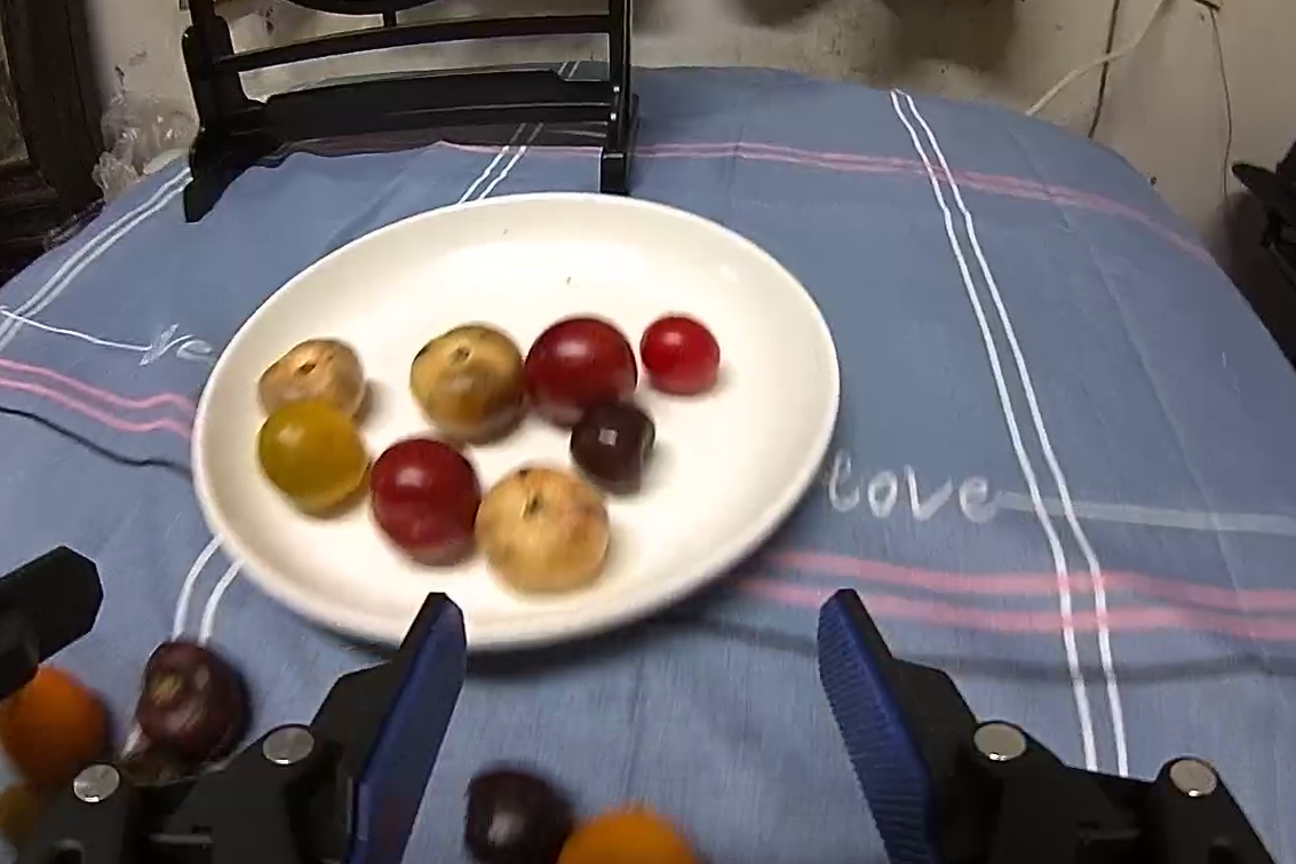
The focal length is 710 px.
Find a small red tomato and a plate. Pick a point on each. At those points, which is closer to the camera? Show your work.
Small red tomato: at (677, 348), depth ≈ 27.4 cm
Plate: at (518, 266), depth ≈ 35.1 cm
Comparison: 27.4 < 35.1
Closer: small red tomato
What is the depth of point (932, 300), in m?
0.33
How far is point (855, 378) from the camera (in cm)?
29.4
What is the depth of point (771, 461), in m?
0.24
